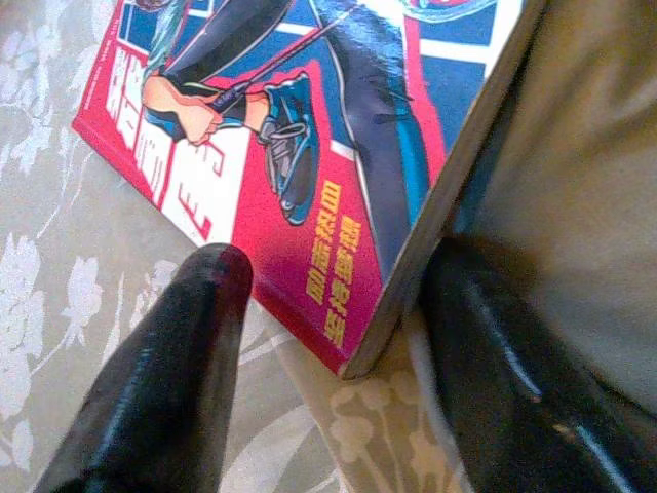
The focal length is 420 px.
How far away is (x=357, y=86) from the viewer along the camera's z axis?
0.093 metres

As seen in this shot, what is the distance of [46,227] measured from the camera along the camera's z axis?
0.223 meters

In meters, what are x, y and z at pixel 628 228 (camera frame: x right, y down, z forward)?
(0.053, -0.003, 0.070)

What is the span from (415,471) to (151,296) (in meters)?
0.107

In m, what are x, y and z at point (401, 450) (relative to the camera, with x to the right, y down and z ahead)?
(0.017, 0.046, 0.090)

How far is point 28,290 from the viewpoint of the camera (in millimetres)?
230

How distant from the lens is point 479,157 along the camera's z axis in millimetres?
83

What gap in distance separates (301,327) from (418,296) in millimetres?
28

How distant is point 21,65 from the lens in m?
0.292

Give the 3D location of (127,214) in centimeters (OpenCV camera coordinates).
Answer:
(-8.0, -1.2, 16.6)

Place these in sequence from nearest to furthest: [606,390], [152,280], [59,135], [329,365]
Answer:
[606,390] < [329,365] < [152,280] < [59,135]

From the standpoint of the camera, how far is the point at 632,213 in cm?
7.0

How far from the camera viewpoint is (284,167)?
0.103m

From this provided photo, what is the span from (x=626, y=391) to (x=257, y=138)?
0.097 m

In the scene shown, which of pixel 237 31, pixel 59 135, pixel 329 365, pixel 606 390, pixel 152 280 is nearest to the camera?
pixel 606 390

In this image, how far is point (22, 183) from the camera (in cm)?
26.0

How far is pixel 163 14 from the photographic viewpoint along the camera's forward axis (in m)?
0.147

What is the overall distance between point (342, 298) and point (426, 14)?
0.195 feet

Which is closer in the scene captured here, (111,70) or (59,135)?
(111,70)

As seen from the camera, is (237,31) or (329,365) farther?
(237,31)

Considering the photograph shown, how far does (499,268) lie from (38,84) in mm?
304

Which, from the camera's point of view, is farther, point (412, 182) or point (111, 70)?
point (111, 70)

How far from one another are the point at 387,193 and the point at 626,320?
4.7cm
